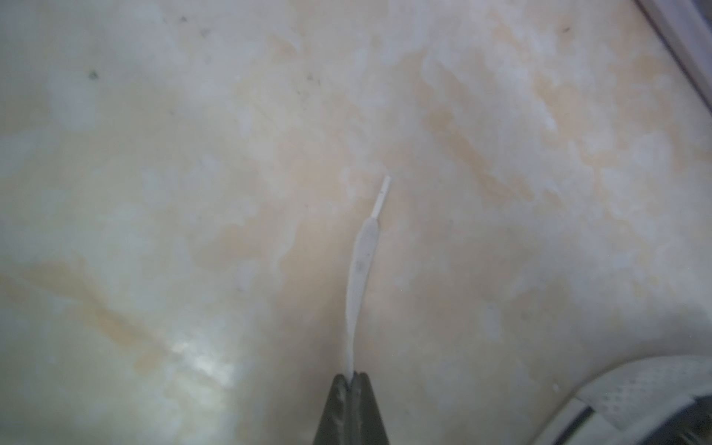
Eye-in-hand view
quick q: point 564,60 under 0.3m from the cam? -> Yep.
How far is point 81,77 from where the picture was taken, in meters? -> 0.082
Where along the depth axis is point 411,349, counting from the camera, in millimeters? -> 102
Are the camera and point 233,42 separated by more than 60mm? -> Yep.
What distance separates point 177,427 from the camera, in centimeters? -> 8.6
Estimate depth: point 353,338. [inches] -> 3.8
